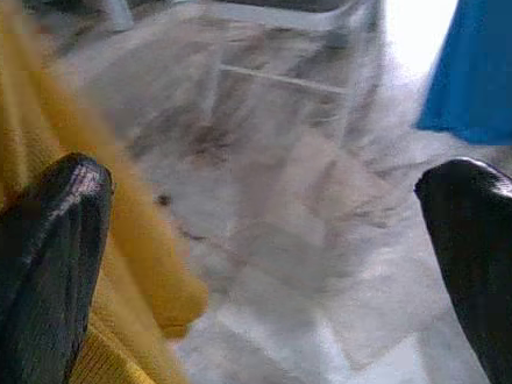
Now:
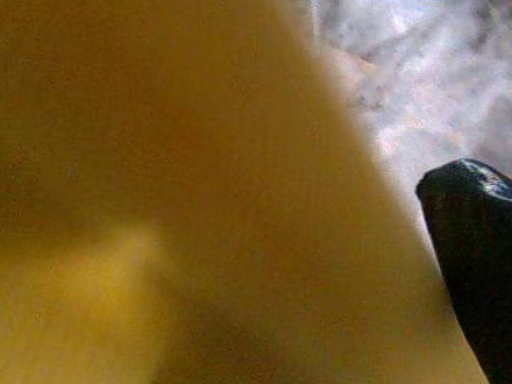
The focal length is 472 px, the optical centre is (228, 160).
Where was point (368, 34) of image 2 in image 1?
[387, 153]
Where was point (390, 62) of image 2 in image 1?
[402, 185]
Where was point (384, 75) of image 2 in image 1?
[394, 196]
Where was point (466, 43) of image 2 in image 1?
hidden
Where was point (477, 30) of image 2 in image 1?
hidden
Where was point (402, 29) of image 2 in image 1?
[419, 157]
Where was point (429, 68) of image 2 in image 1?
hidden
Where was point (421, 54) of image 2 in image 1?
hidden
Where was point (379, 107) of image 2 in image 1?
[383, 226]
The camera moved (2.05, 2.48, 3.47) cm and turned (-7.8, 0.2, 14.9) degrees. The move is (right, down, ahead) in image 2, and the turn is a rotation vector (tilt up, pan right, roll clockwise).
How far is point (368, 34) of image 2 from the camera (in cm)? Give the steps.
Match in image 1: (387, 153)
Lens distortion: small
Corrected for the turn = (387, 153) rotated by (7.8, -0.2, -14.9) degrees = (372, 48)
Disparity in y = 48 - 34 = 14 px
Pixels from centre = 48 - 160 = -112 px
Depth = (focal length * move down - pixels from centre * move ahead) / disparity = (472 * 2.48 - (-112) * 3.47) / 14 = (1170.56 - (-388.64)) / 14 = 1559.2 / 14 = 111.4 cm
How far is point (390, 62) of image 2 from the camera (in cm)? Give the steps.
Match in image 1: (402, 185)
Lens distortion: small
Corrected for the turn = (402, 185) rotated by (7.8, -0.2, -14.9) degrees = (394, 76)
Disparity in y = 76 - 62 = 14 px
Pixels from centre = 76 - 160 = -84 px
Depth = (focal length * move down - pixels from centre * move ahead) / disparity = (472 * 2.48 - (-84) * 3.47) / 14 = (1170.56 - (-291.48)) / 14 = 1462.04 / 14 = 104.4 cm
